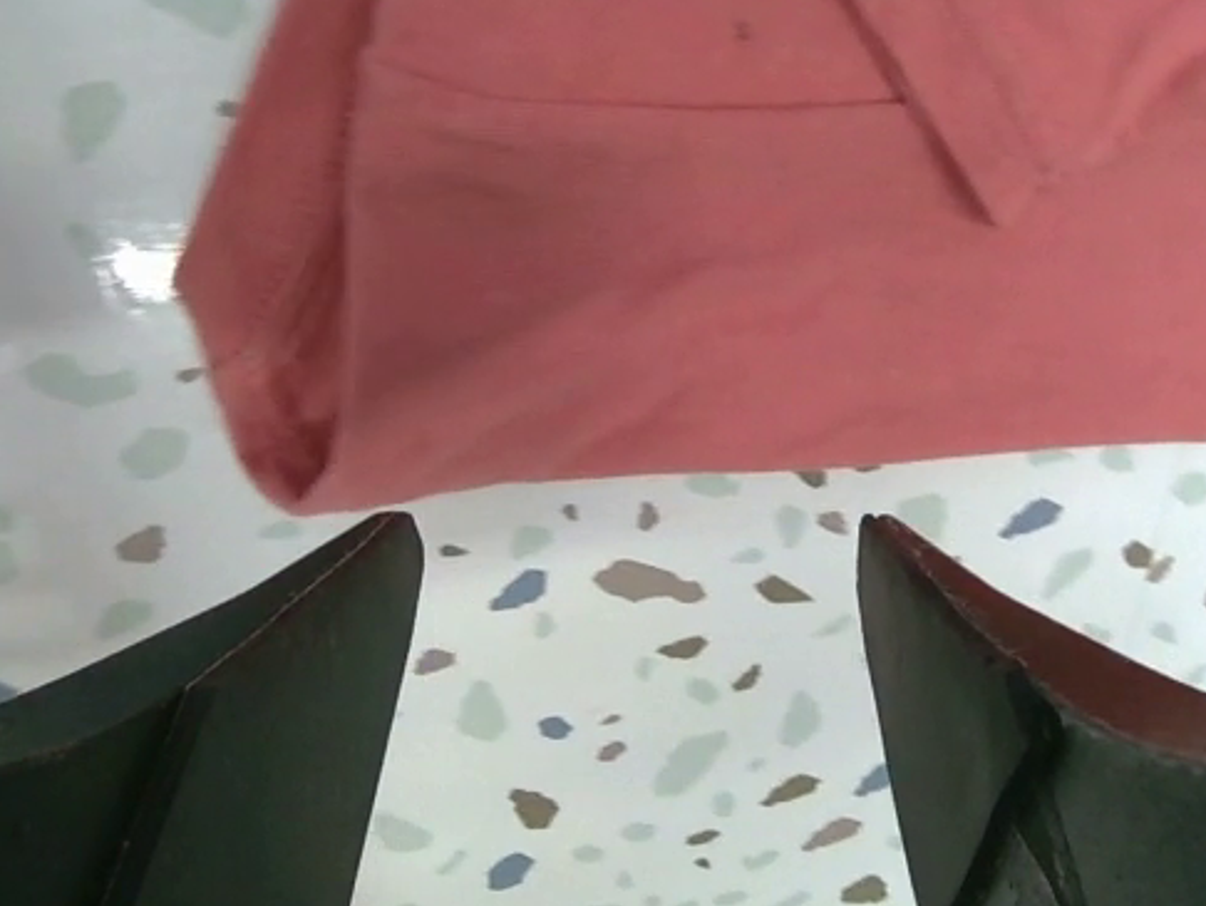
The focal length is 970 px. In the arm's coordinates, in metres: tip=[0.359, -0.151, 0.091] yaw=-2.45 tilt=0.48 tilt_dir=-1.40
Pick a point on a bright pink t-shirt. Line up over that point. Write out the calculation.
Bright pink t-shirt: at (713, 117)
Going straight down, the gripper lands at: (560, 342)
Offset right in the image ≈ 0.035 m
Offset up in the image ≈ 0.048 m
Image right, in the arm's axes = (cos(yaw), sin(yaw)) = (cos(-2.45), sin(-2.45)) = (-0.770, -0.638)
Image up, in the arm's axes = (-sin(yaw), cos(yaw)) = (0.638, -0.770)
Move = offset right × image right + offset up × image up = 0.035 × (-0.770, -0.638) + 0.048 × (0.638, -0.770) = (0.004, -0.059) m
Goal = tip + move = (0.359, -0.151) + (0.004, -0.059) = (0.363, -0.210) m
Length of the move = √(0.004² + (-0.059)²) = 0.059 m
Already lined up (within 0.02 m)? 0.059 ≥ 0.02, so no
